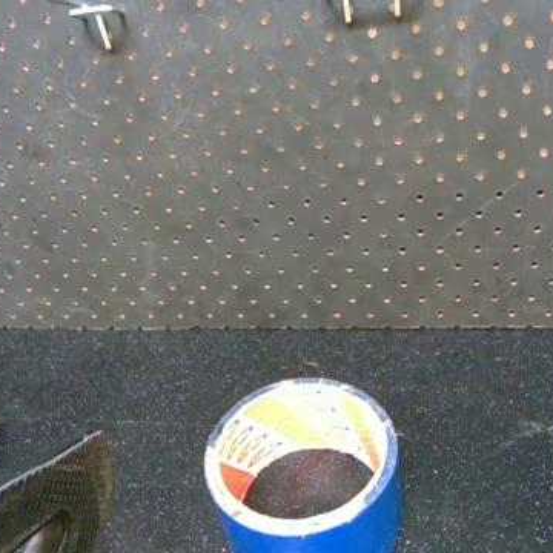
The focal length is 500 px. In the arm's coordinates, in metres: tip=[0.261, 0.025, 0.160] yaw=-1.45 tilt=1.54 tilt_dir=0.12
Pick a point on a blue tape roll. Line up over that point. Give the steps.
Blue tape roll: at (357, 527)
Where the gripper would land: below the picture
Offset right in the picture: about -0.006 m
Offset up in the picture: about 0.054 m
Picture right, in the arm's axes = (cos(yaw), sin(yaw)) = (cos(-1.45), sin(-1.45)) = (0.121, -0.993)
Picture up, in the arm's axes = (-sin(yaw), cos(yaw)) = (0.993, 0.121)
Move = offset right * picture right + offset up * picture up = -0.006 * (0.121, -0.993) + 0.054 * (0.993, 0.121) = (0.053, 0.012) m
Target = tip + move = (0.261, 0.025) + (0.053, 0.012) = (0.314, 0.037) m
Length of the move = sqrt(0.053^2 + 0.012^2) = 0.054 m
Lined up before the move (within 0.02 m)? 0.054 >= 0.02, so no
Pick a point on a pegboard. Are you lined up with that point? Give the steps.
Pegboard: at (487, 162)
Where the gripper would land: below the picture
Offset right in the picture: about 0.088 m
Offset up in the picture: about 0.249 m
Picture right, in the arm's axes = (cos(yaw), sin(yaw)) = (cos(-1.45), sin(-1.45)) = (0.121, -0.993)
Picture up, in the arm's axes = (-sin(yaw), cos(yaw)) = (0.993, 0.121)
Move = offset right * picture right + offset up * picture up = 0.088 * (0.121, -0.993) + 0.249 * (0.993, 0.121) = (0.258, -0.057) m
Target = tip + move = (0.261, 0.025) + (0.258, -0.057) = (0.519, -0.032) m
Length of the move = sqrt(0.258^2 + (-0.057)^2) = 0.264 m
Lined up (within 0.02 m)? 0.264 >= 0.02, so no
